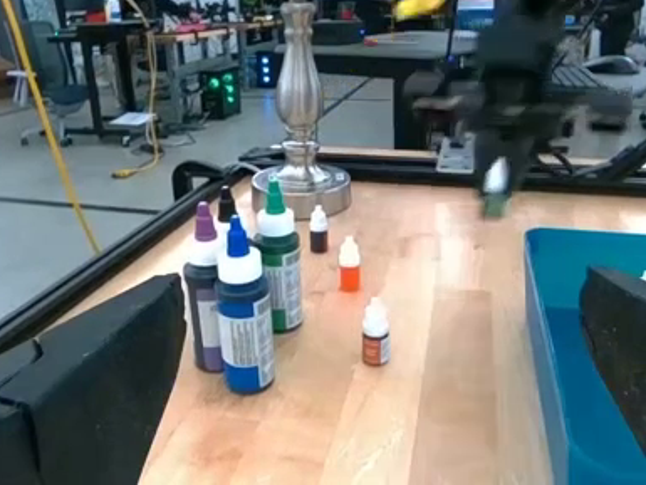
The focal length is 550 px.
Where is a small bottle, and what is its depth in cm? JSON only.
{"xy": [375, 324], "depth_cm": 38.3}
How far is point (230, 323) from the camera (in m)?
0.339
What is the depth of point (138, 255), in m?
0.548
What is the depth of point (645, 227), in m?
0.587
